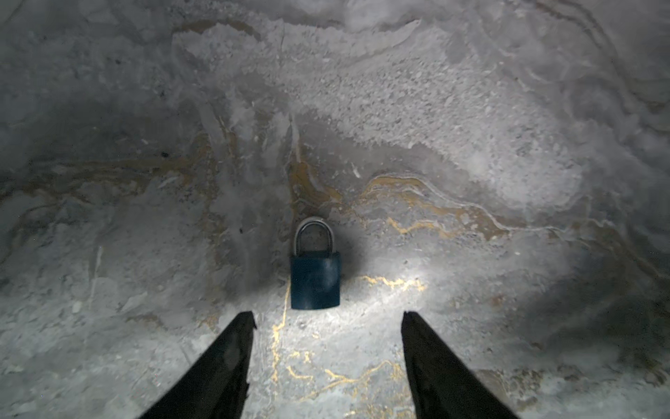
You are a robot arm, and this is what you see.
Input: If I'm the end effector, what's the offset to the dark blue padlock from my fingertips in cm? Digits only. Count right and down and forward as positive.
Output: (-0.4, -1.0, +2.5)
